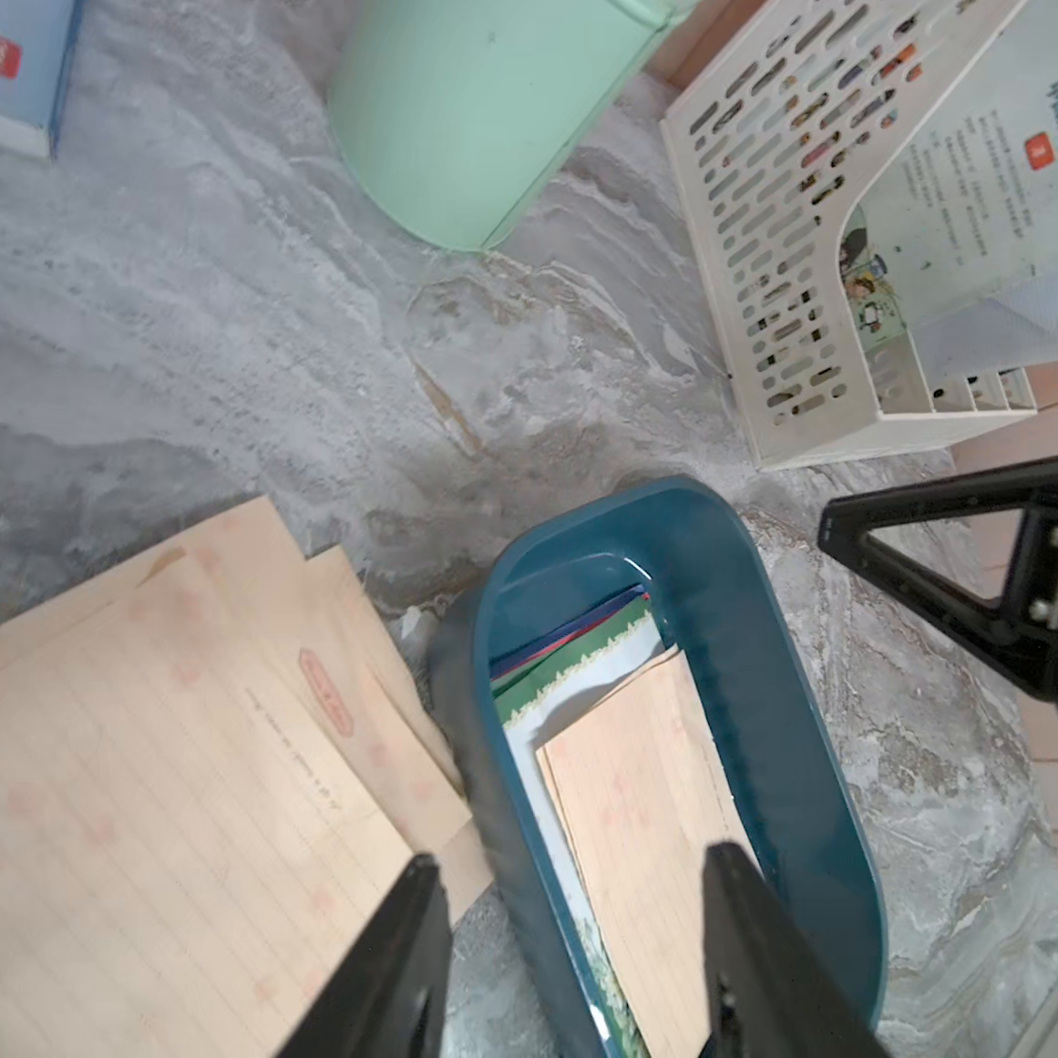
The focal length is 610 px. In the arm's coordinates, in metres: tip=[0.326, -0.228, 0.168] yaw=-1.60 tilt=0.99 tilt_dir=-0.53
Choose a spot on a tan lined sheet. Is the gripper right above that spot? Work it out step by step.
Tan lined sheet: pixel (114, 847)
Spot straight below the gripper: (315, 812)
Error right in the picture ≈ -0.055 m
Error up in the picture ≈ -0.008 m
Picture right, in the arm's axes = (cos(yaw), sin(yaw)) = (cos(-1.60), sin(-1.60)) = (-0.029, -1.000)
Picture up, in the arm's axes = (-sin(yaw), cos(yaw)) = (1.000, -0.029)
Move = error right × picture right + error up × picture up = -0.055 × (-0.029, -1.000) + (-0.008) × (1.000, -0.029) = (-0.006, 0.055) m
Target = tip + move = (0.326, -0.228) + (-0.006, 0.055) = (0.320, -0.173) m
Length of the move = √((-0.006)² + 0.055²) = 0.055 m
Lined up (within 0.02 m)? 0.055 ≥ 0.02, so no
